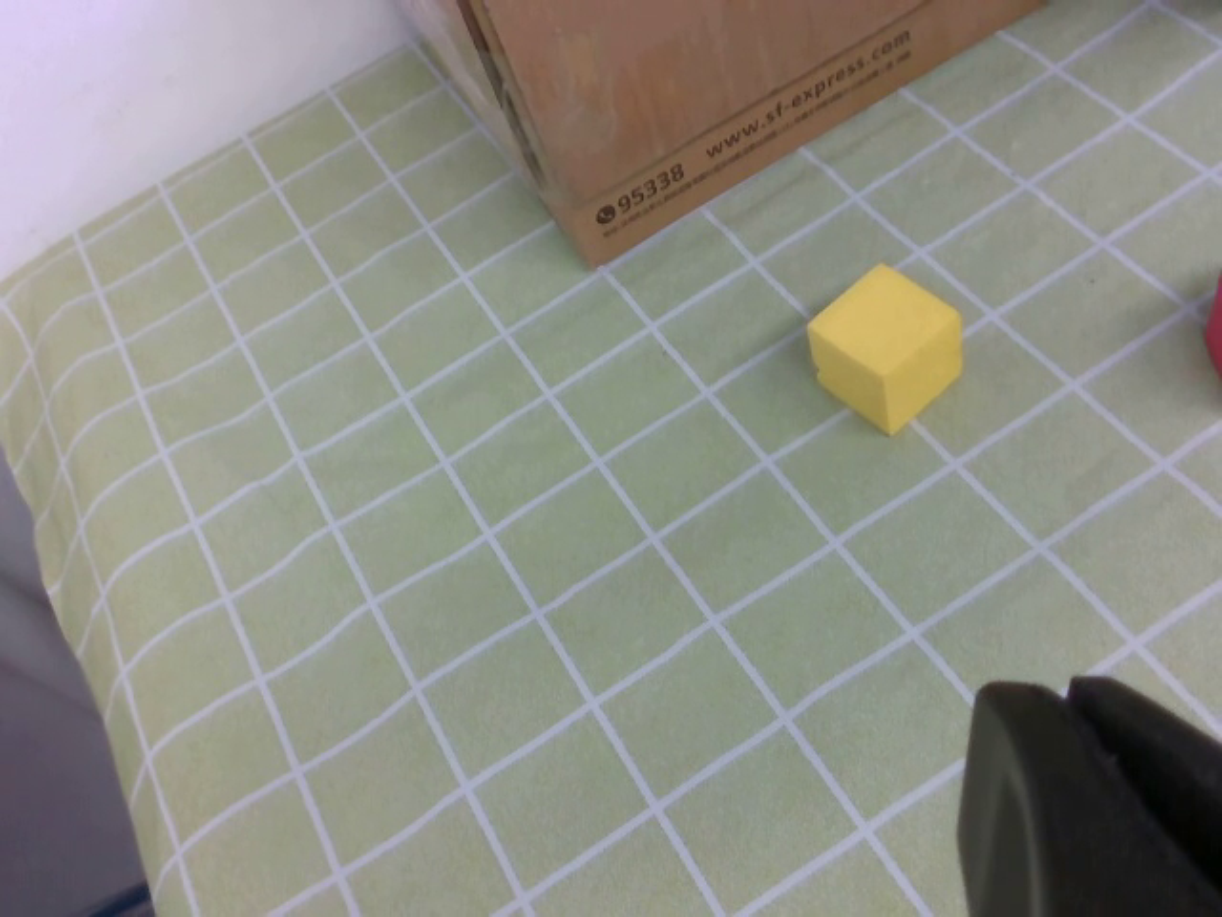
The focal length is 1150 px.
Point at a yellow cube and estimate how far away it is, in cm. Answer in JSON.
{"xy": [883, 344], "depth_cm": 38.0}
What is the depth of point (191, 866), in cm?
38.5
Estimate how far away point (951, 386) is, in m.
0.41
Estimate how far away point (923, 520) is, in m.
0.38
